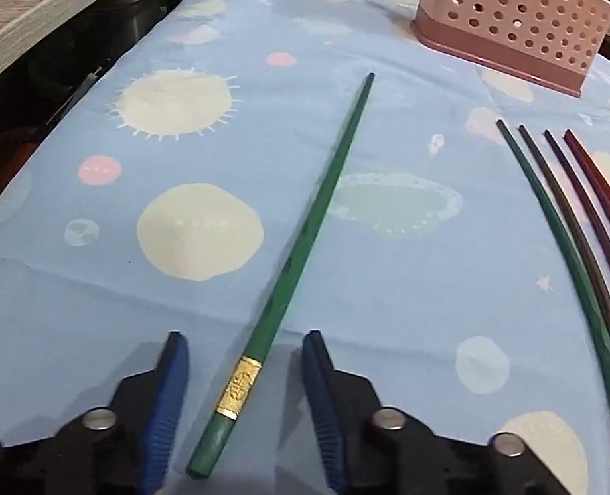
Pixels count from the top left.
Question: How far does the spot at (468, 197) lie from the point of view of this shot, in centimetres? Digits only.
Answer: 19.2

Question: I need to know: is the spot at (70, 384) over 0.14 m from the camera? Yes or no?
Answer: No.

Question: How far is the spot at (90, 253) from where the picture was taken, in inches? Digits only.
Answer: 5.4

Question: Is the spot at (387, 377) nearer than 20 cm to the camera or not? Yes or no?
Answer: Yes.

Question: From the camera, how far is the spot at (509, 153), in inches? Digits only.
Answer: 8.8

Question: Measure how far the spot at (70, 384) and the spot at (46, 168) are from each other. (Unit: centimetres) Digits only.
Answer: 10.7

